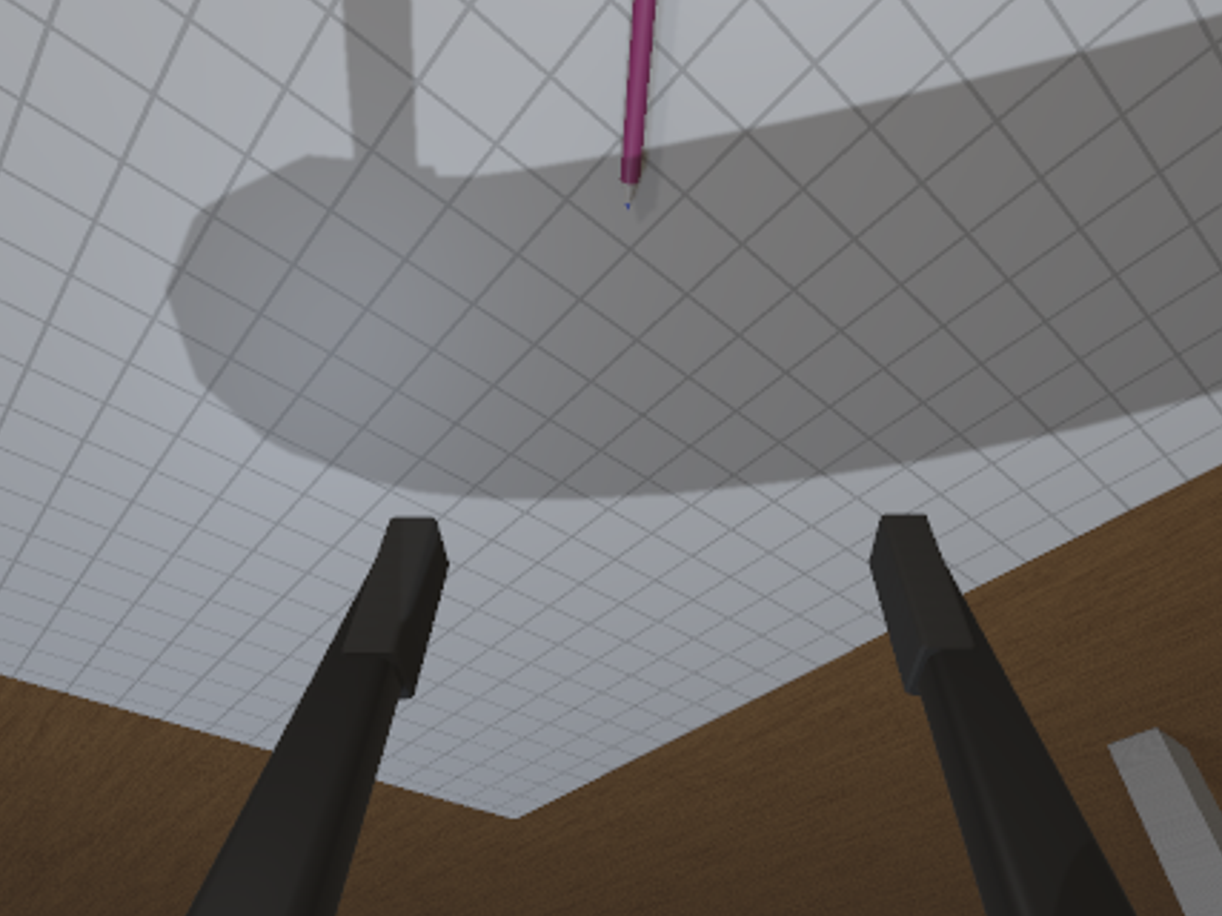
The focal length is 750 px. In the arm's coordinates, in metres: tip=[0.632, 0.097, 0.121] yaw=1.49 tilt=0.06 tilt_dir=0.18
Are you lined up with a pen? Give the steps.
Pen: pixel (642, 38)
Spot straight below the gripper: (647, 82)
Error right in the image ≈ -0.001 m
Error up in the image ≈ 0.016 m
Image right, in the arm's axes = (cos(yaw), sin(yaw)) = (cos(1.49), sin(1.49)) = (0.081, 0.997)
Image up, in the arm's axes = (-sin(yaw), cos(yaw)) = (-0.997, 0.081)
Move = error right × image right + error up × image up = -0.001 × (0.081, 0.997) + 0.016 × (-0.997, 0.081) = (-0.016, 0.000) m
Goal = tip + move = (0.632, 0.097) + (-0.016, 0.000) = (0.616, 0.097) m
Length of the move = √((-0.016)² + 0.000²) = 0.016 m
Lined up (within 0.02 m)? 0.016 < 0.02, so yes
